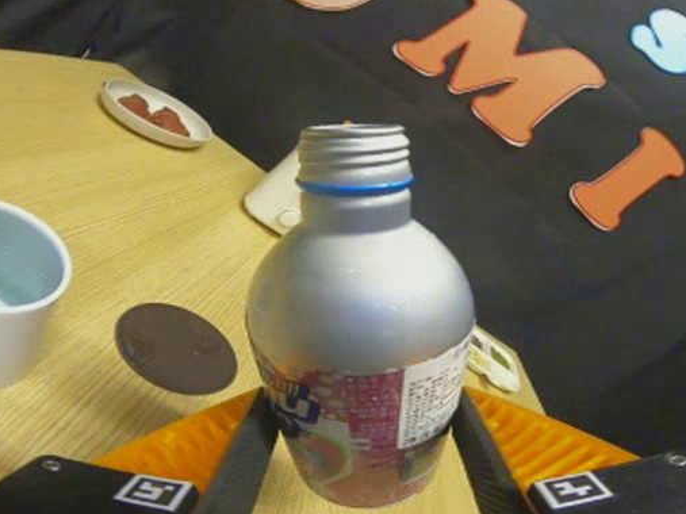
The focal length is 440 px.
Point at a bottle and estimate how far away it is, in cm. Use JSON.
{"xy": [360, 321], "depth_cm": 10.3}
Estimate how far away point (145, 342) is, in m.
0.284
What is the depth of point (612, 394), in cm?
84.1
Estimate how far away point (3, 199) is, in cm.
26.8
